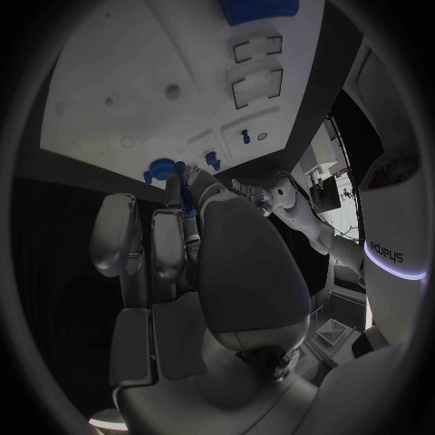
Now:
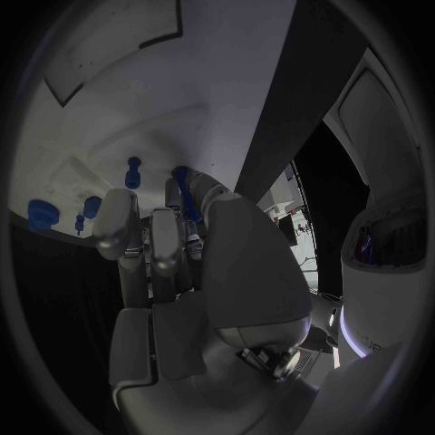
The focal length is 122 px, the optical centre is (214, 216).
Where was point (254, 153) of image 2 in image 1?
[297, 123]
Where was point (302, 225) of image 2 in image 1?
[347, 190]
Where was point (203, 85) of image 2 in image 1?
[277, 100]
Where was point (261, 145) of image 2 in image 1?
[300, 118]
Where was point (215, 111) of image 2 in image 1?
[280, 108]
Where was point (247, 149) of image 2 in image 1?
[293, 121]
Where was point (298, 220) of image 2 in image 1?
[344, 184]
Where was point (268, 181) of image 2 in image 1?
[307, 139]
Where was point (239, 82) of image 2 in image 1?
[290, 97]
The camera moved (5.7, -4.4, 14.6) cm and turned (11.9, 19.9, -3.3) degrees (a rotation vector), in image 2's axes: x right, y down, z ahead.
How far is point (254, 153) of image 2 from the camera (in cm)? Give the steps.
Same point in image 1: (297, 123)
Lens distortion: too large to triangulate
Depth by eye ~ 14.7 cm
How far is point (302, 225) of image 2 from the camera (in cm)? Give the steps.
Same point in image 1: (347, 190)
Lens distortion: too large to triangulate
Depth by eye ~ 293.4 cm
